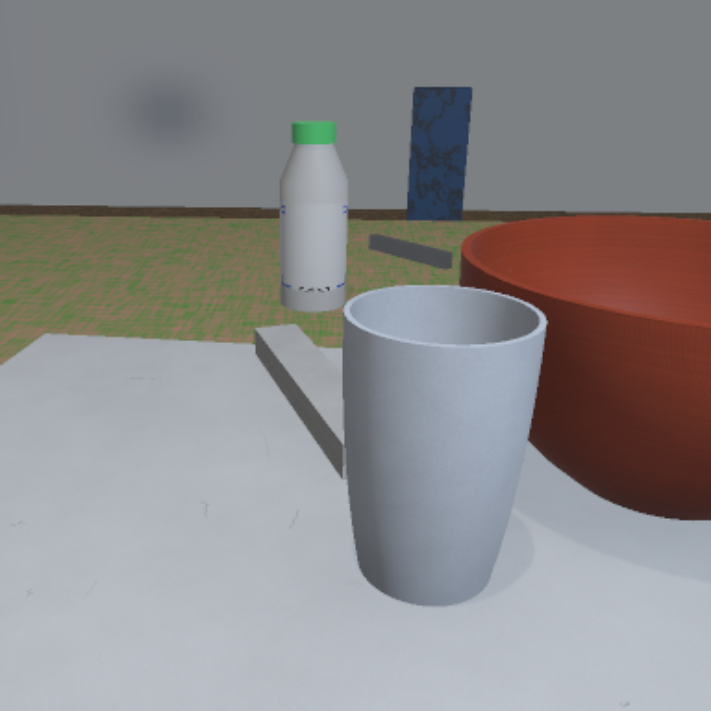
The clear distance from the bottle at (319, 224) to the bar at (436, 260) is 0.125m.
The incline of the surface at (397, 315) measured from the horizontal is 90°.
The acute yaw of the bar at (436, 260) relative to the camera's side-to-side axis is 49°.
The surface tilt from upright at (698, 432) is 16°.
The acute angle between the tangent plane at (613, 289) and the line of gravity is 17°.
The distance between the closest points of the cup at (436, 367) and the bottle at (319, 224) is 0.252m.
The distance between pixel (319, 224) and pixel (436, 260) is 0.174m.
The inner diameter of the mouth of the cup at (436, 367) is 0.055m.
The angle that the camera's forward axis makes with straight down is 68°.
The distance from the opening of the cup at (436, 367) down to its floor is 0.086m.
